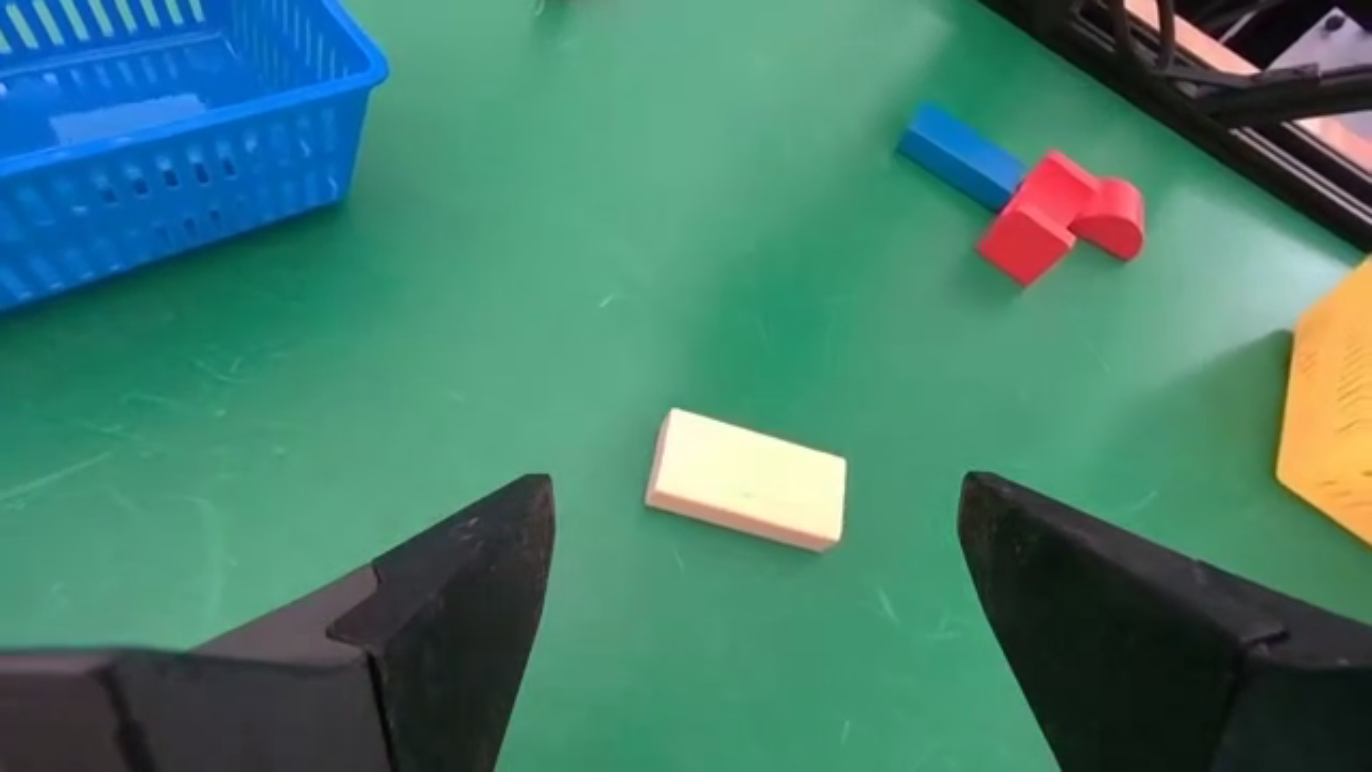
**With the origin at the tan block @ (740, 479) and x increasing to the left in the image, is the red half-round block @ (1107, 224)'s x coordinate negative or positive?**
negative

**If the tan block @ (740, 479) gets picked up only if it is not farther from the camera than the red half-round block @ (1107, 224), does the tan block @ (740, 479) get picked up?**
yes

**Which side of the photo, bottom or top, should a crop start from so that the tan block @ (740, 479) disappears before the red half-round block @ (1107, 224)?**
bottom

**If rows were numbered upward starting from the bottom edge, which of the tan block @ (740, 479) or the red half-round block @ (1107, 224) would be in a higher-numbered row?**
the red half-round block

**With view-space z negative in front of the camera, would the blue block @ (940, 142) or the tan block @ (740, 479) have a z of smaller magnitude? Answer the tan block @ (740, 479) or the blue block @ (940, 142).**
the tan block

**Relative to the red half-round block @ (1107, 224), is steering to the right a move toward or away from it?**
toward

